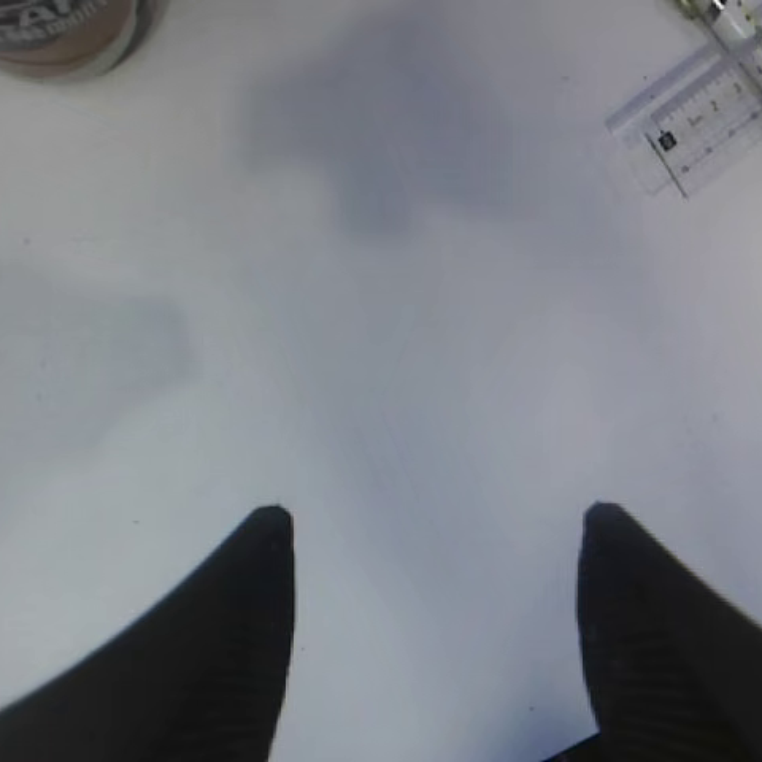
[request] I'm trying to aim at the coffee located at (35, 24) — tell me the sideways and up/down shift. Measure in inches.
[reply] Shift 3.6 inches left and 3.1 inches up.
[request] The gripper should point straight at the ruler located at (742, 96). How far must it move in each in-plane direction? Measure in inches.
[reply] 4.1 inches right and 2.3 inches up, roughly.
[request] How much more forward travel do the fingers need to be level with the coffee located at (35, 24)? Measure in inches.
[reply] About 3.7 inches, forward only.
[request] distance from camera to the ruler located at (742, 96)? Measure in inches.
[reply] Its depth is about 10.6 inches.
